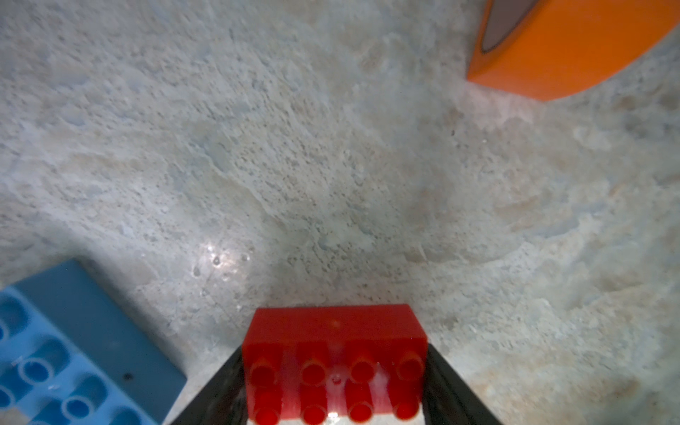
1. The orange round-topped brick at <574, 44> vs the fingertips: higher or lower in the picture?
Higher.
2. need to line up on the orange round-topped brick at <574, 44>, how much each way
Right 6.1cm and up 9.8cm.
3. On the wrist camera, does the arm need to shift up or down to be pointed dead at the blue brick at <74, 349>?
Up.
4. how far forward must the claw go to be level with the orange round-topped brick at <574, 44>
1.1cm.
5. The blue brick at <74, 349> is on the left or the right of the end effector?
Left.
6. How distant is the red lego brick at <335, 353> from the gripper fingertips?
1.7cm.
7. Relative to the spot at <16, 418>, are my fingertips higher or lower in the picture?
Higher.
